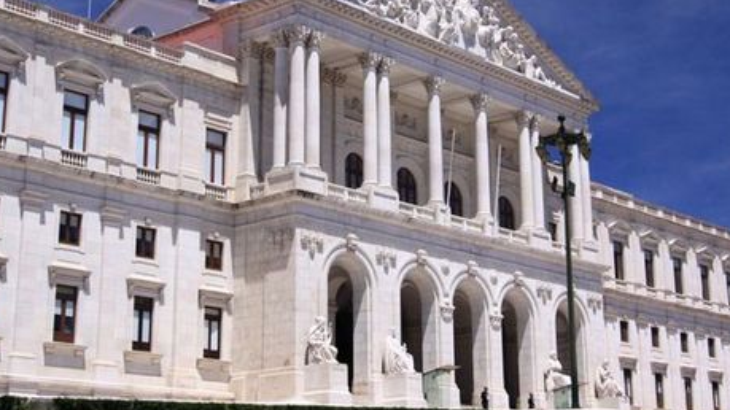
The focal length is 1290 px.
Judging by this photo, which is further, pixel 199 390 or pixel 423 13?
pixel 423 13

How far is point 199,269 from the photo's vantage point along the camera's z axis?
168 feet

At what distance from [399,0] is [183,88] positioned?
36.3 ft

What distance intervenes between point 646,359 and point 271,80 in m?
34.8

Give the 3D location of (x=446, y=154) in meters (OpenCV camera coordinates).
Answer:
(4.00, -2.47, 63.59)

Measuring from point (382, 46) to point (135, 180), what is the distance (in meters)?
13.0

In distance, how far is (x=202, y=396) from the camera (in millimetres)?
49637

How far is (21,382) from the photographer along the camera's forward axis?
44.1 meters

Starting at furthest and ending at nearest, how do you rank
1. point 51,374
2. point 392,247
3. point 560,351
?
point 560,351, point 392,247, point 51,374

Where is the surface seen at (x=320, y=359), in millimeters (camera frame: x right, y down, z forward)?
(-1666, 5808, 48897)

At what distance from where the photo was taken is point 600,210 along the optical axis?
255 ft

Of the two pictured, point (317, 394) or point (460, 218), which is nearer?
point (317, 394)

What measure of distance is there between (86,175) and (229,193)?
7.12 metres

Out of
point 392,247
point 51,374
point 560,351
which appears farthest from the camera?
point 560,351

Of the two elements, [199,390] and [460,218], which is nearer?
[199,390]

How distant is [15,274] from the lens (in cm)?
4506

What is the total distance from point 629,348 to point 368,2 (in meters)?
31.5

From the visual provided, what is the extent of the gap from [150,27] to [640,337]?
35936 millimetres

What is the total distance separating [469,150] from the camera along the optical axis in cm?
6531

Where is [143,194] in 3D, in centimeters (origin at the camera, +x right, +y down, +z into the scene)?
(-851, -41, 4996)

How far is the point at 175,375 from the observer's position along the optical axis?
4933 centimetres

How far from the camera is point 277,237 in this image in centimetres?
5107

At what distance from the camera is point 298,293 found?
49.8m
